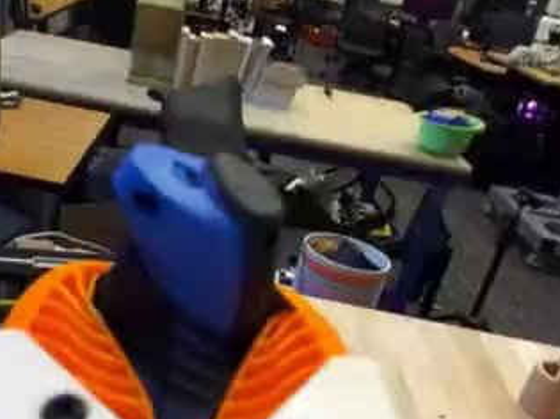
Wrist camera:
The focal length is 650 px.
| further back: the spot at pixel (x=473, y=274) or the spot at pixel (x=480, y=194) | The spot at pixel (x=480, y=194). |
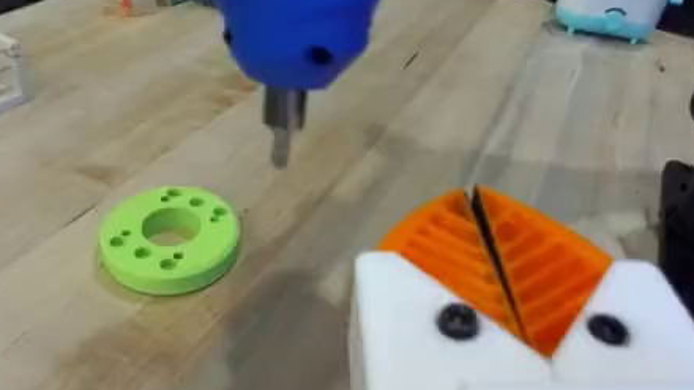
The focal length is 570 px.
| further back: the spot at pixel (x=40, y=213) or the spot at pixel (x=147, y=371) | The spot at pixel (x=40, y=213). |
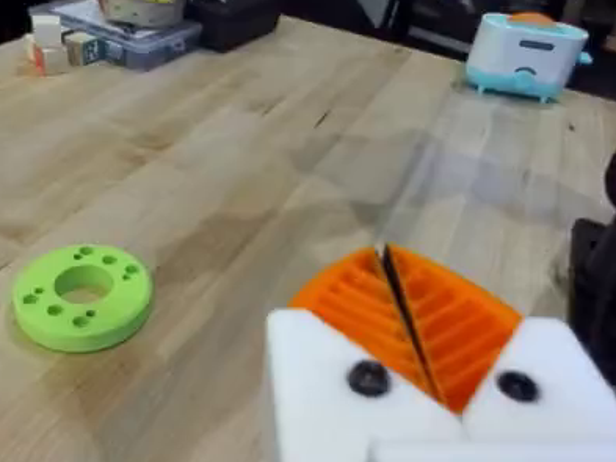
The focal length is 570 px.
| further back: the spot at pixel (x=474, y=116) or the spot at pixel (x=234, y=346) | The spot at pixel (x=474, y=116). |
